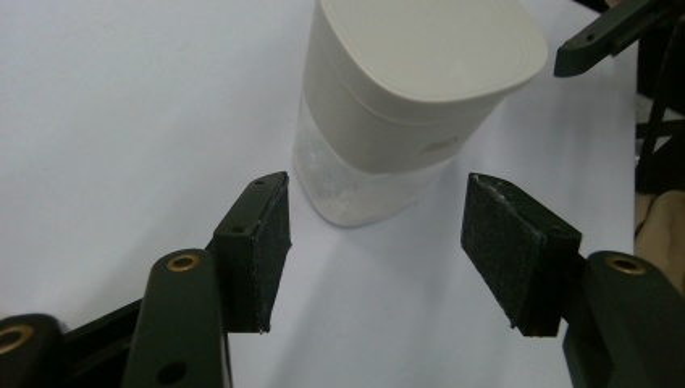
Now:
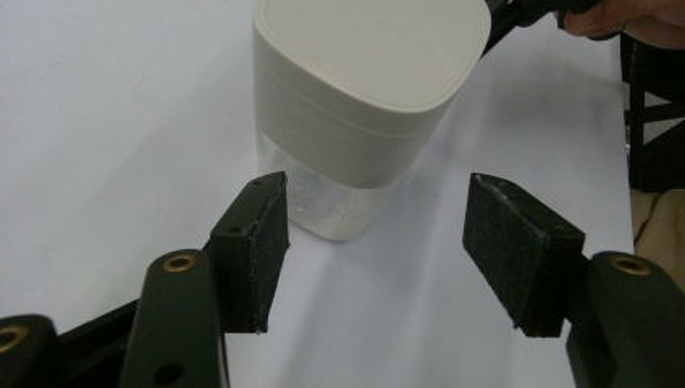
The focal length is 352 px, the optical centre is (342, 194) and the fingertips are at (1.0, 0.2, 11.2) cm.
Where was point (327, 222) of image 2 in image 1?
[340, 205]
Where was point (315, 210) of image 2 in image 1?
[330, 194]
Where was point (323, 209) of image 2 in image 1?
[337, 193]
